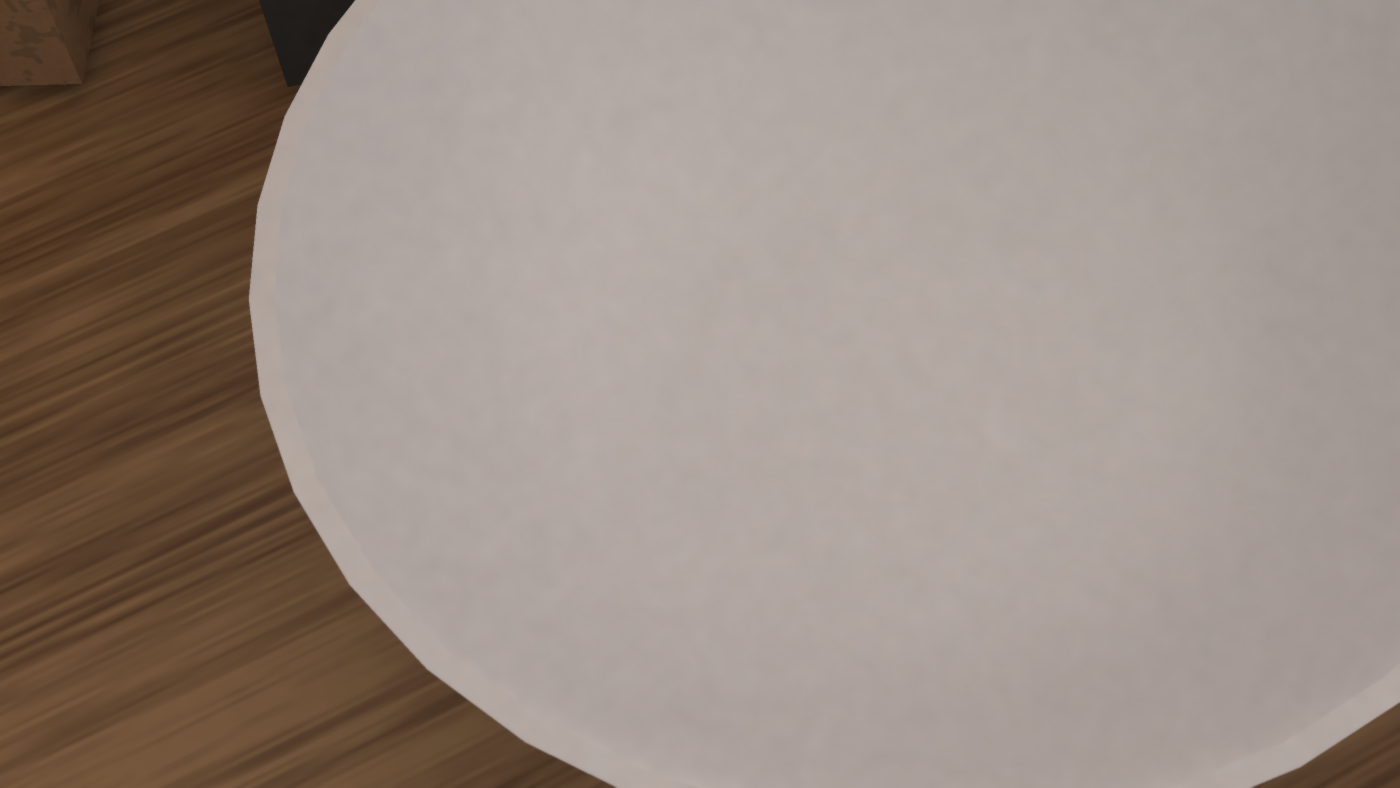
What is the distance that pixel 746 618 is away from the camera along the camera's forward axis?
28.3 cm

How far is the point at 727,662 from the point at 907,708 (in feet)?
0.075

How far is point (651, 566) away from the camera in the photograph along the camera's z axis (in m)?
0.287

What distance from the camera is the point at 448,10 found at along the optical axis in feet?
0.970

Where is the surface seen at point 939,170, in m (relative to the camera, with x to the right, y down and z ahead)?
(0.034, -0.032, 0.318)

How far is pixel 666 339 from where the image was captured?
30.6 centimetres

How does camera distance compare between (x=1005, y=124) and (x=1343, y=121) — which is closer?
(x=1343, y=121)

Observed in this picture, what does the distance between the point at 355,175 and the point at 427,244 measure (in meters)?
0.014

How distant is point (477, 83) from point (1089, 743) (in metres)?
0.120

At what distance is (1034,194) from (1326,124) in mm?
42

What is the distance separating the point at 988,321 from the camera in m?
0.305

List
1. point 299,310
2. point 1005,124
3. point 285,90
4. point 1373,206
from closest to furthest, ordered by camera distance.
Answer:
point 299,310
point 1373,206
point 1005,124
point 285,90

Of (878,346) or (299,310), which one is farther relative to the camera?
(878,346)

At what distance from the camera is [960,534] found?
0.945ft

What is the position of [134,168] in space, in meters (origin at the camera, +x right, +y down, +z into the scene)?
(-0.084, -0.034, 0.332)

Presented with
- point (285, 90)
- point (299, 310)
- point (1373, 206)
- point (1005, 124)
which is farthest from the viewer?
point (285, 90)

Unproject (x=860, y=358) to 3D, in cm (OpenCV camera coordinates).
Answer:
(2.2, -0.5, 30.3)

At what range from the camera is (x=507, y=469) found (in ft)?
0.938

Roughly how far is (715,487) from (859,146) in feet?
0.193

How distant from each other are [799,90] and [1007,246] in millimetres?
38

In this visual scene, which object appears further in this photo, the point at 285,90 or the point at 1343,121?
the point at 285,90

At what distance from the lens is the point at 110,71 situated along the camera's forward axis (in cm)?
34.3

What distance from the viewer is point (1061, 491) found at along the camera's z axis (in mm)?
290
